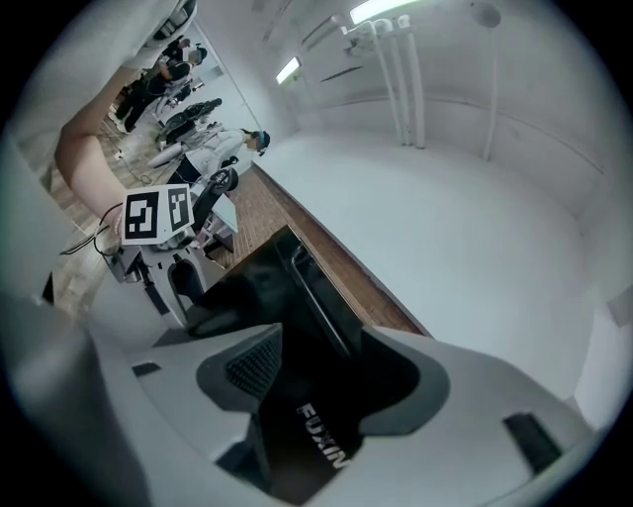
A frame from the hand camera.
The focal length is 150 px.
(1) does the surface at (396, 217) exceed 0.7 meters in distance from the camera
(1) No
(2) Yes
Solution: 2
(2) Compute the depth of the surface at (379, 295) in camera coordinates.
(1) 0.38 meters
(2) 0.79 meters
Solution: 2
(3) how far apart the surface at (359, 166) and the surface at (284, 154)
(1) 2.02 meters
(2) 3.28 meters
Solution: 1
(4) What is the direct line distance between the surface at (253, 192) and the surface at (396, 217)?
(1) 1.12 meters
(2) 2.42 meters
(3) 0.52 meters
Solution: 2
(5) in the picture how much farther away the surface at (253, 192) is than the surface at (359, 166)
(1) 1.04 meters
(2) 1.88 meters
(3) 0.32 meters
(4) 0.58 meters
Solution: 1
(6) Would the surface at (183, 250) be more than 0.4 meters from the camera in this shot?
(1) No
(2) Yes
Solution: 1
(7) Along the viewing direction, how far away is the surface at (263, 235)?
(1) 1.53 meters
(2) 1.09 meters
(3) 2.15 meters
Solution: 1
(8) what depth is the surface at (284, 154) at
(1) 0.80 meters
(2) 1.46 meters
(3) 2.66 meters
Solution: 3
